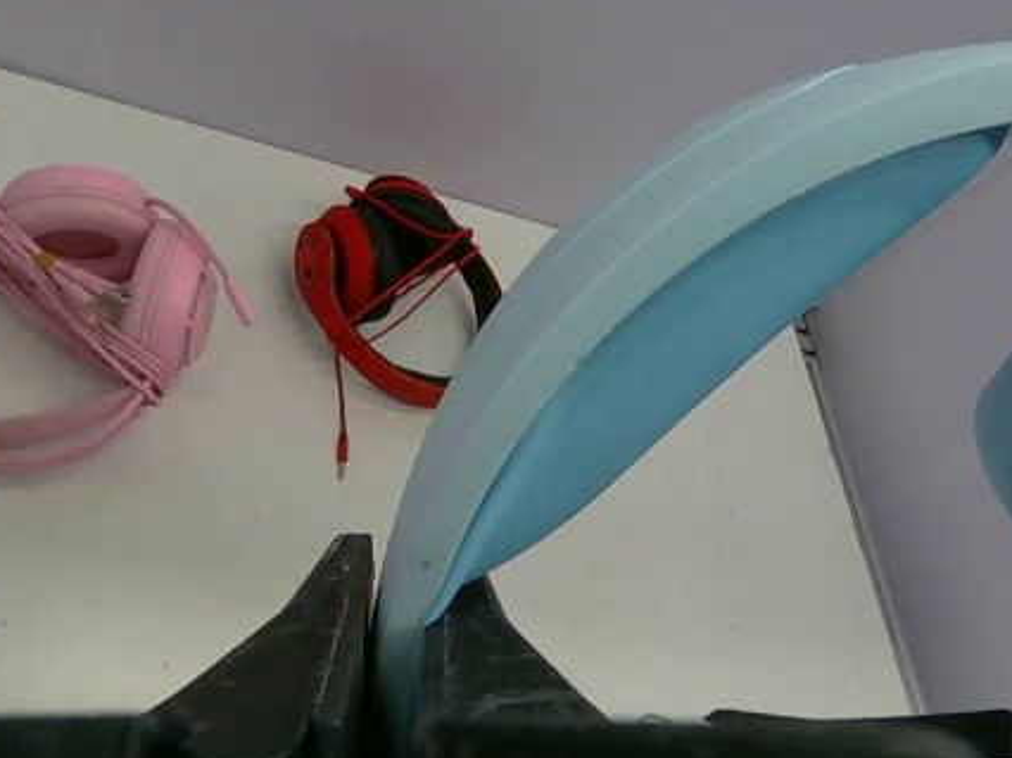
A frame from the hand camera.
Would the padded ear cup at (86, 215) have to move rightward in the picture to reach its centre?
=> yes
Does moving the pink headset to the image centre require increasing its x-coordinate?
=> yes
